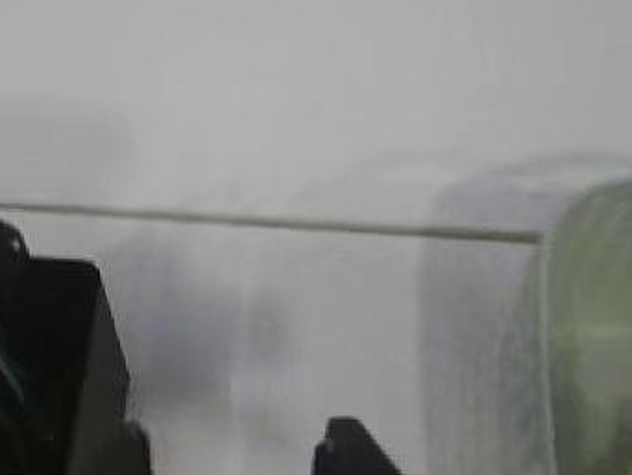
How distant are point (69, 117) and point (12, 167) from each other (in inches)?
1.41

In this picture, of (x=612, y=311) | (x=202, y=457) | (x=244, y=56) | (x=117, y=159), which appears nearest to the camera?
(x=202, y=457)

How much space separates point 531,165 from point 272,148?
0.379 feet

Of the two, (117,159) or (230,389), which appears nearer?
(230,389)

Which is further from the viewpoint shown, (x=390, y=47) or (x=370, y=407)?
(x=390, y=47)

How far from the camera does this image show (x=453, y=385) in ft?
1.197

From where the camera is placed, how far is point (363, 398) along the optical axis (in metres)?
0.359

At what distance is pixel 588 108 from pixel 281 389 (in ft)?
0.648

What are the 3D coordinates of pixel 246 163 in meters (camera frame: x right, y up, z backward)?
(-0.031, 0.033, -0.409)

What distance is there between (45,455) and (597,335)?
0.221 m

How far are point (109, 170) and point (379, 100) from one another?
0.425 feet

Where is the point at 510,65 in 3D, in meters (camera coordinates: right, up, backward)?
(0.092, 0.081, -0.443)

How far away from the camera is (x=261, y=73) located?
1.421 feet

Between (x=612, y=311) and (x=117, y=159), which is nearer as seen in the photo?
(x=612, y=311)

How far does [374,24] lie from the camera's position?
45.1cm

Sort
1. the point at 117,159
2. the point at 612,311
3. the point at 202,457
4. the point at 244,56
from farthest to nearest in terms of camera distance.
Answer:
the point at 244,56, the point at 117,159, the point at 612,311, the point at 202,457

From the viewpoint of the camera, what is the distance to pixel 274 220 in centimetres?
39.5

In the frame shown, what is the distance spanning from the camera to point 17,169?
0.400 m

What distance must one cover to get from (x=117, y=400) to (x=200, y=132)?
0.462 feet

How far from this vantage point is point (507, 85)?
438 millimetres

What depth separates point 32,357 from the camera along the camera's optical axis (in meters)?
0.303

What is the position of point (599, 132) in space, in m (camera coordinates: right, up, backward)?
(0.128, 0.048, -0.428)

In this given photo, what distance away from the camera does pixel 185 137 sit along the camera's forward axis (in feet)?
1.355
